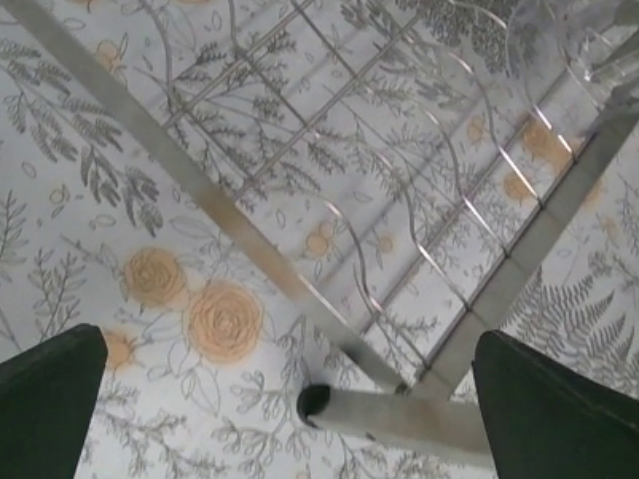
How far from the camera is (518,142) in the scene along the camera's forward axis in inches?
15.81

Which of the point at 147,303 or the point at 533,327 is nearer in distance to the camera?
the point at 147,303

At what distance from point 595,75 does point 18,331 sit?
0.295 metres

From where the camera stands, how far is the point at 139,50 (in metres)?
0.301

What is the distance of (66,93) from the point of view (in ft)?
0.927

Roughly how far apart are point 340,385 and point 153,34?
0.660 ft

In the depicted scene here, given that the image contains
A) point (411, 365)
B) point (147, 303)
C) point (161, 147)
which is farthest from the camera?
point (411, 365)

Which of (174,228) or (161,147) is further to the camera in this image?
(174,228)

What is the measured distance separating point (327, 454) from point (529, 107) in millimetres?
255

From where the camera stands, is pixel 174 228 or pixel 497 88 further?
pixel 497 88

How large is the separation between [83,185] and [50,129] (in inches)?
1.13

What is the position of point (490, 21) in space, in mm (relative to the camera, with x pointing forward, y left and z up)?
(404, -108, 139)

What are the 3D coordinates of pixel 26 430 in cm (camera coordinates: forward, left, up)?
(10.8, 5.3, -3.5)

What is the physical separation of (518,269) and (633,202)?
191 mm

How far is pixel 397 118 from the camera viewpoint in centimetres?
36.2

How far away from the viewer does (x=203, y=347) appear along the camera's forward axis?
29.4cm

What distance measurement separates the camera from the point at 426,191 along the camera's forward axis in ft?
1.195

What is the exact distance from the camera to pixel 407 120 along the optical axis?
36.5cm

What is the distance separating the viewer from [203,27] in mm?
317

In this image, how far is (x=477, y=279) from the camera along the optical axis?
372 millimetres

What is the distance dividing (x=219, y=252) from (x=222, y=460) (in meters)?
0.101

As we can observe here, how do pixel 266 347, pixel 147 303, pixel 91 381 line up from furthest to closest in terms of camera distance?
pixel 266 347
pixel 147 303
pixel 91 381

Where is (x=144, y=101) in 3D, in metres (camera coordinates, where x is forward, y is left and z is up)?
(0.298, 0.084, 0.067)
